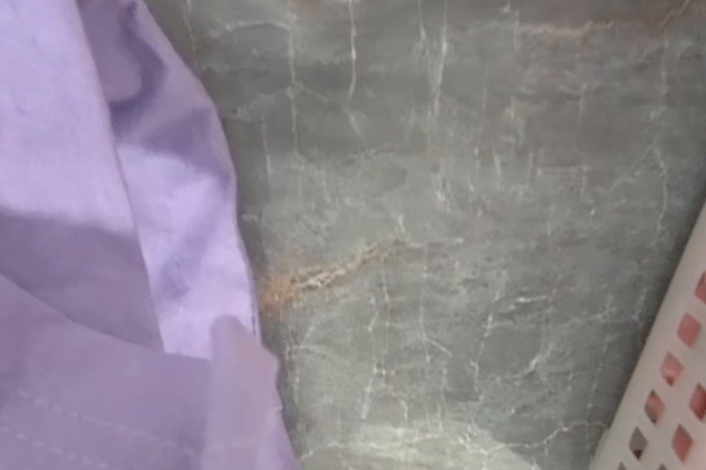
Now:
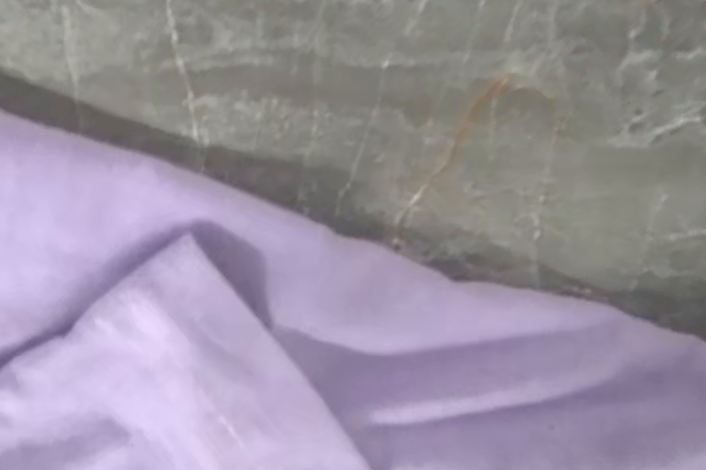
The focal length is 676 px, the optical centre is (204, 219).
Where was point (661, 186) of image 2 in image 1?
out of view
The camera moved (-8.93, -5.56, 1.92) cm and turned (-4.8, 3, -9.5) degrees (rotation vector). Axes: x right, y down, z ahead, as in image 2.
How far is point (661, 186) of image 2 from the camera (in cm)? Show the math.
Same point in image 1: out of view, so can't triangulate
Depth ≈ 12.6 cm
